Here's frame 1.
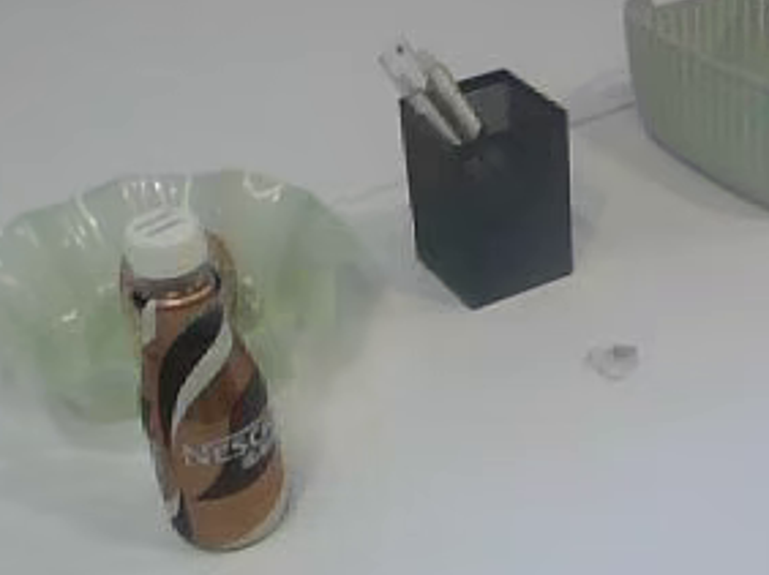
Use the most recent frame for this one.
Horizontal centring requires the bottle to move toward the right.
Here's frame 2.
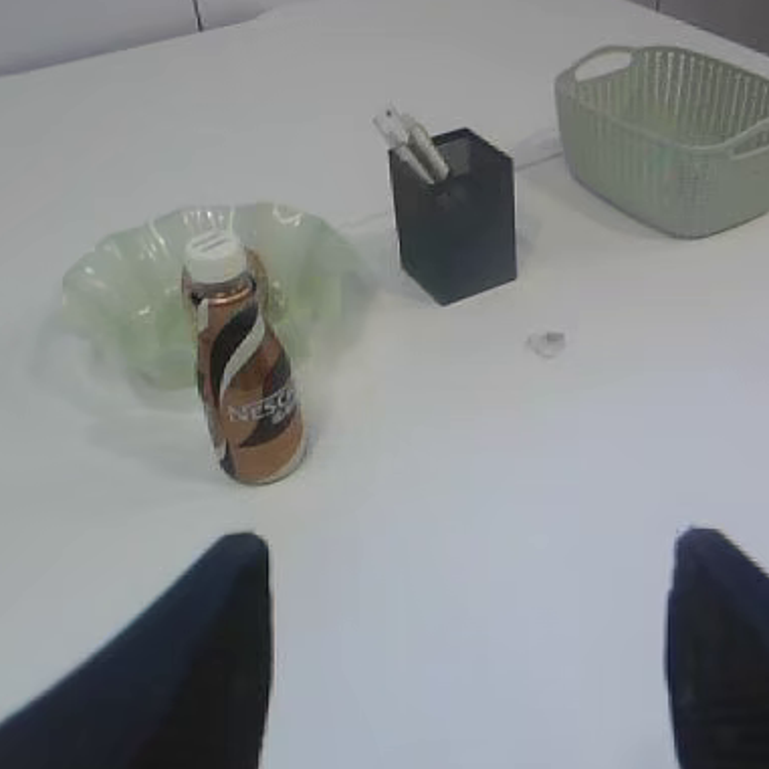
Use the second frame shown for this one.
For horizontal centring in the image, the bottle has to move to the right.
